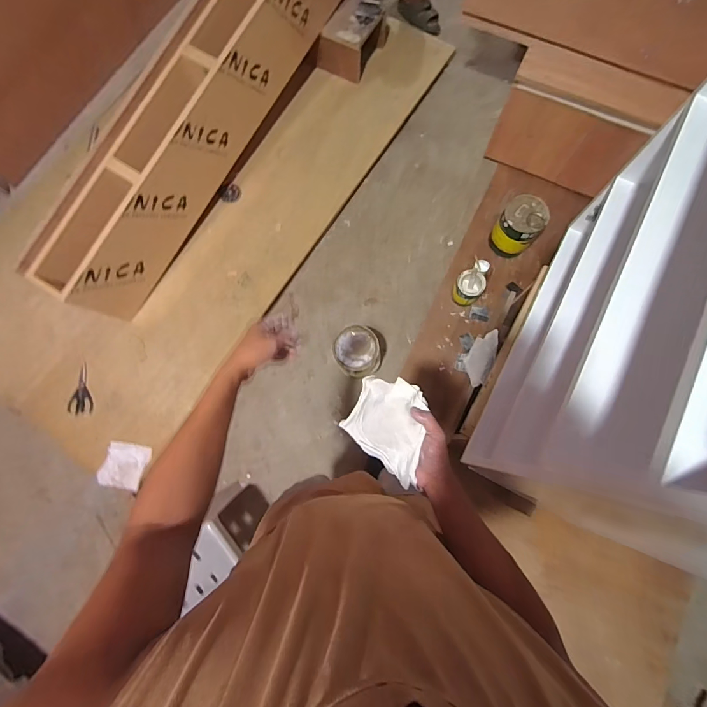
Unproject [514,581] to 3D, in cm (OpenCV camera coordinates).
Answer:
(19.1, 27.0, 44.7)

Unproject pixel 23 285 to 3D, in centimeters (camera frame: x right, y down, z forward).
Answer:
(-133.5, -27.7, 152.6)

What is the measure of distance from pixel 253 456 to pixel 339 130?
147.8 centimetres

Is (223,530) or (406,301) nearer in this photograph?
(223,530)

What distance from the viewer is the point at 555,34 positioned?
127.3cm

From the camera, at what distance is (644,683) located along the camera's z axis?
1.241m

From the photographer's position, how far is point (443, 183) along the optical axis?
1702mm

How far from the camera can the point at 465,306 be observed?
153.9cm

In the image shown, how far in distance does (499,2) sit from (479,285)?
3.142 feet

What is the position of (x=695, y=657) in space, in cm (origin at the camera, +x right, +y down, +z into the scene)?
(111.9, 99.4, 123.4)

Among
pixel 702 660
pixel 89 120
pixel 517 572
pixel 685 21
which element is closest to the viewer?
pixel 517 572

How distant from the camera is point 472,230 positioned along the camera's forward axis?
5.321ft

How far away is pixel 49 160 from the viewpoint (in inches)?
69.08

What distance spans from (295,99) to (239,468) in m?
1.645

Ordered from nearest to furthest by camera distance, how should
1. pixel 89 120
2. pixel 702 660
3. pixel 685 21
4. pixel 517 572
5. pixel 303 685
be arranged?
pixel 303 685 < pixel 517 572 < pixel 685 21 < pixel 702 660 < pixel 89 120

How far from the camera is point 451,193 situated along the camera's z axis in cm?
168.8

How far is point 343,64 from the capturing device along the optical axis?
1.718 m

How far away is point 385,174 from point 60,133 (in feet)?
5.058

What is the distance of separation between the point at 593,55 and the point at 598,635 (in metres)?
1.937

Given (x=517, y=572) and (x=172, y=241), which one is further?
(x=172, y=241)

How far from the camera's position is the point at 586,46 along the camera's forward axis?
124.5 cm

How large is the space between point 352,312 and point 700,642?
1639 millimetres
